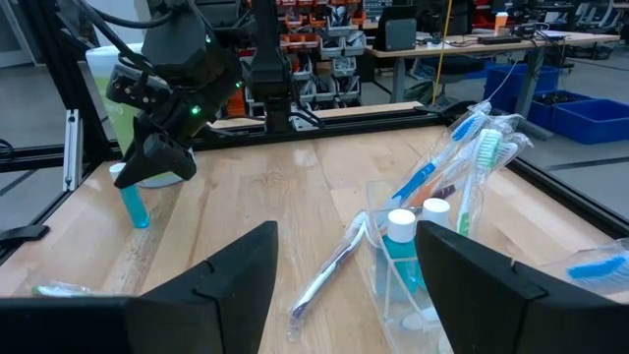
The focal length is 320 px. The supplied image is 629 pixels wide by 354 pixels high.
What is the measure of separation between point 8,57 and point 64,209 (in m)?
5.935

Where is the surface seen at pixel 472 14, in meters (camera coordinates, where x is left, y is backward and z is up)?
(-1.426, -2.876, 1.497)

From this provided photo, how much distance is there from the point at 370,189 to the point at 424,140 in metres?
0.224

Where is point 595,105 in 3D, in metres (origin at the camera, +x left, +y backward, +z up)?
(-2.264, -2.554, 0.590)

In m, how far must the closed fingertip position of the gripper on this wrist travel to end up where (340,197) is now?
0.366

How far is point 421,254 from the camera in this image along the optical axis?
10.1cm

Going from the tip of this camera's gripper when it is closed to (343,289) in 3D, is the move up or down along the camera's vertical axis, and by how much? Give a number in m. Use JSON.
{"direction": "down", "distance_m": 0.095}

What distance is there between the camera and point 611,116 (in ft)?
8.216

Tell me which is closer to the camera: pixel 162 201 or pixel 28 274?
pixel 28 274

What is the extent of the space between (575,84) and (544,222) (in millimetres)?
4126

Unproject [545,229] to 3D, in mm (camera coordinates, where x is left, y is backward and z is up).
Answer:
(-282, -386, -63)

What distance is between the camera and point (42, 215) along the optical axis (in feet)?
1.520

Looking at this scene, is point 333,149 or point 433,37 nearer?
point 333,149

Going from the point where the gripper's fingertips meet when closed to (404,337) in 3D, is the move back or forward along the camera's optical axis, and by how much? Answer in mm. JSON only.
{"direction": "forward", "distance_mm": 165}

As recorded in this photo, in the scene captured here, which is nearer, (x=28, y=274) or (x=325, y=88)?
(x=28, y=274)

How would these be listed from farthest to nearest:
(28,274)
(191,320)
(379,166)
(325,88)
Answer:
(325,88) > (379,166) > (28,274) > (191,320)

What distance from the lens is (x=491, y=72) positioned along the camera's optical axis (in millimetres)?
2959

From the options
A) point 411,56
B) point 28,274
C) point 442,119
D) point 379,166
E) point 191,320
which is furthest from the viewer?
point 411,56

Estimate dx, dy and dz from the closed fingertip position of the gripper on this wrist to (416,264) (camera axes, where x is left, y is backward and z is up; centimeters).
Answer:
(-7.0, -14.6, -5.0)

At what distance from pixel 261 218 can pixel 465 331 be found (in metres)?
0.378

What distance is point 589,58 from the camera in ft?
13.895

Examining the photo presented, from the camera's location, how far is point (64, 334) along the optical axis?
3.6 cm

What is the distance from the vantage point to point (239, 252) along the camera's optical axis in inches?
3.09

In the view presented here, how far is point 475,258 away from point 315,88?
7.250 ft

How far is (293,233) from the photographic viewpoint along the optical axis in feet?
1.334

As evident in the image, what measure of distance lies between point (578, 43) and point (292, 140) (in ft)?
8.499

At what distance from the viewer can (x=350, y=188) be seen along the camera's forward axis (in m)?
0.495
